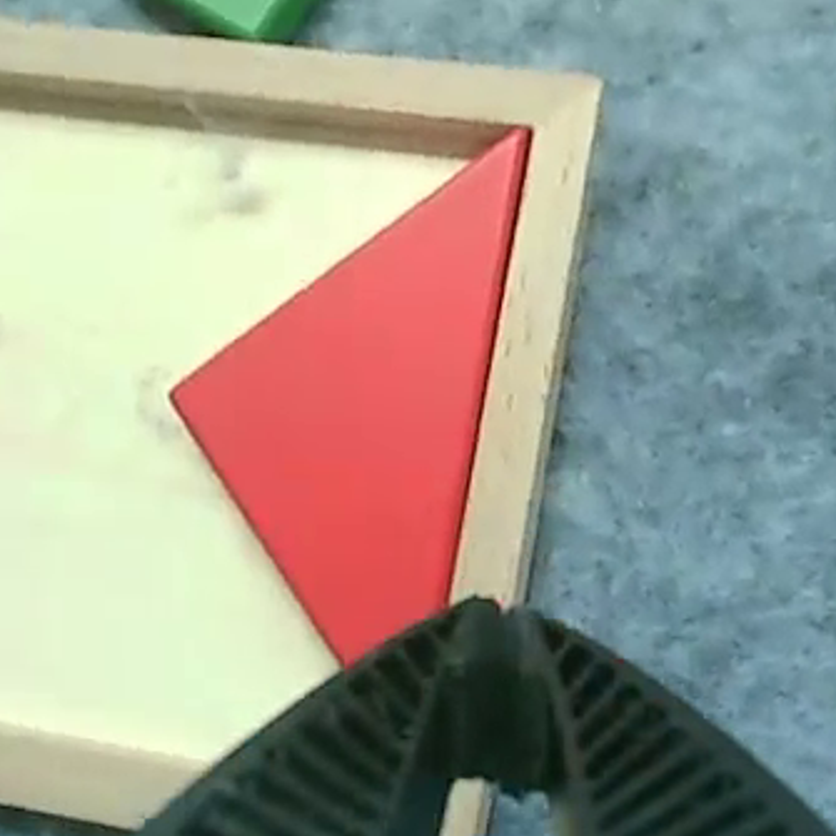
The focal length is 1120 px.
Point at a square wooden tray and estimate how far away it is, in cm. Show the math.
Position in the image: (21, 605)
Edges: (100, 821), (225, 43)
Span in pixels = sqrt((225 - 100)^2 + (821 - 43)^2) = 788 px
Physical span: about 12.0 cm
Depth = focal length * physical span / span in pixels = 1120 * 12.0 / 788 = 17.1 cm
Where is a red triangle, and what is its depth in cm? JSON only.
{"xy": [335, 418], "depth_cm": 16.7}
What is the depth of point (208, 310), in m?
0.181
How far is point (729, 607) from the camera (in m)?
0.163
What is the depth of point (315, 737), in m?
0.100
